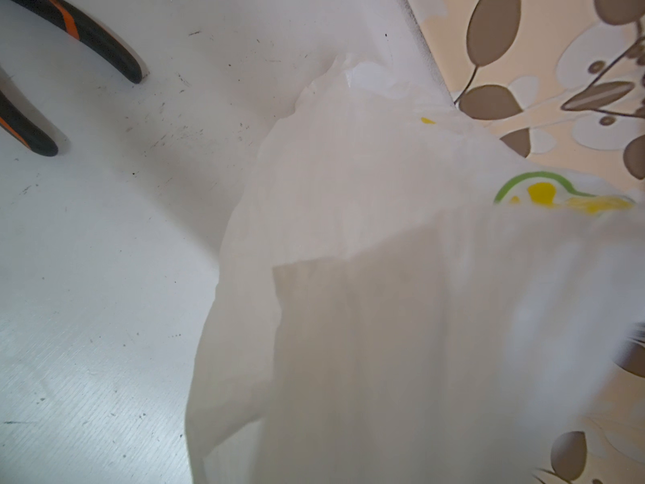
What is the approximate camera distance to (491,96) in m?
0.506

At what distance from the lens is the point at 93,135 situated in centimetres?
19.6

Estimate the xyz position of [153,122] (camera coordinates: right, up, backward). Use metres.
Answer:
(-0.144, 0.095, -0.221)

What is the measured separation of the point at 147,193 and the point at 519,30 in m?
0.551

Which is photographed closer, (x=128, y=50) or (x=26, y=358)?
(x=26, y=358)

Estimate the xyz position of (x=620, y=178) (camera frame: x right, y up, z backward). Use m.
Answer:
(0.522, 0.105, -0.504)

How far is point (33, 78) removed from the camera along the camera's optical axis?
0.176m

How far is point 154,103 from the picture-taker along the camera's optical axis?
22.2 centimetres

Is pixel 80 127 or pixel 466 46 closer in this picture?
pixel 80 127

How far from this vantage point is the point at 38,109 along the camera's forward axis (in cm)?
17.8

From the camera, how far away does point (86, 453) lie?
0.633 ft

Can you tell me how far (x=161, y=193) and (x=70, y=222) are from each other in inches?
2.55

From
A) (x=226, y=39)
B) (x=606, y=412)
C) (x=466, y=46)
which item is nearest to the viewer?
(x=226, y=39)

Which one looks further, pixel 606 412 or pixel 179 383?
pixel 606 412

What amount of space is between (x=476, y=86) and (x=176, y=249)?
0.561 m

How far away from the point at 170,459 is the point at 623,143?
73.9 centimetres

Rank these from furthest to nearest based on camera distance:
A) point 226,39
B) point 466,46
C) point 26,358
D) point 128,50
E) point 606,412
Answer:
point 606,412 → point 466,46 → point 226,39 → point 128,50 → point 26,358

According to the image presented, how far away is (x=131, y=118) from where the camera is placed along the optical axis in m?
0.211

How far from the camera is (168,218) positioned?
0.227 m

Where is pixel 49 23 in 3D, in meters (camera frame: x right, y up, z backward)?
(-0.196, 0.147, -0.182)

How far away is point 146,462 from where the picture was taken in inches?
8.51

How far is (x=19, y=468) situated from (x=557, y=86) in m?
0.744

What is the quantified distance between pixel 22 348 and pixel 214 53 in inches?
10.66
